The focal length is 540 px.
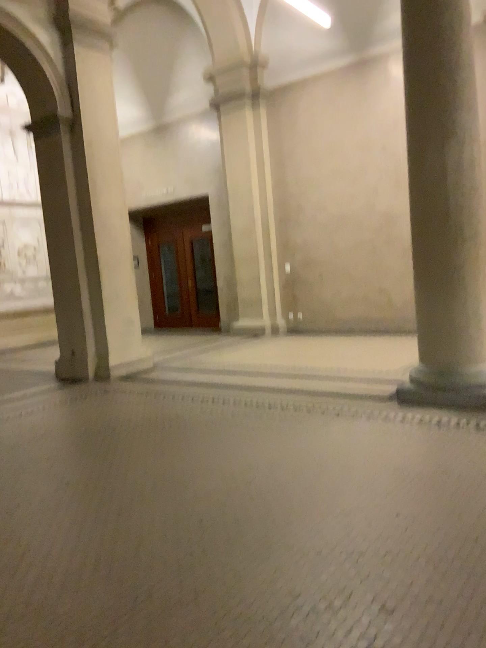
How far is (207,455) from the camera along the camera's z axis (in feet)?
11.1

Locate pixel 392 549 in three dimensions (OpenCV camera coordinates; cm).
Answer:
(59, 91, 211)

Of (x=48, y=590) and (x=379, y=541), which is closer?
(x=48, y=590)

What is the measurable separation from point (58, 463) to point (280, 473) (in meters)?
1.50

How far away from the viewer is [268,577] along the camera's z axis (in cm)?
198

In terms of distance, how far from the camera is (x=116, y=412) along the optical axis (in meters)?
4.64

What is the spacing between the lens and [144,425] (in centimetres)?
418

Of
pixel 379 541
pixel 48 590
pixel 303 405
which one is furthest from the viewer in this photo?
pixel 303 405

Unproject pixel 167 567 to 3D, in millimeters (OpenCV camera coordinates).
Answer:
(-293, 979, 2113)

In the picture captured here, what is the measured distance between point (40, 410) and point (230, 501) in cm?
290

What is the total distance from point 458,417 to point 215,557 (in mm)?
2257

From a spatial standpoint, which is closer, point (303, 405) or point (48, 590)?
point (48, 590)

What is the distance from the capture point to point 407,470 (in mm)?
2871

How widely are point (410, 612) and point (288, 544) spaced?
23.8 inches

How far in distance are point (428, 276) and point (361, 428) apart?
52.0 inches

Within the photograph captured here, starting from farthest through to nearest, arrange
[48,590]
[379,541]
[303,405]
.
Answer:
[303,405] > [379,541] > [48,590]

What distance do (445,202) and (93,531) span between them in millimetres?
3283

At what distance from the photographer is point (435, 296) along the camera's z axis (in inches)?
164

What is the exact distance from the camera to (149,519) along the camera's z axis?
8.38ft

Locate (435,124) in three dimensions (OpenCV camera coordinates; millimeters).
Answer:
(1445, -1440, 4031)

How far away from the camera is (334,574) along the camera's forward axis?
1.97 meters

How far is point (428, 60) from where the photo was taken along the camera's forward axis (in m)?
4.01
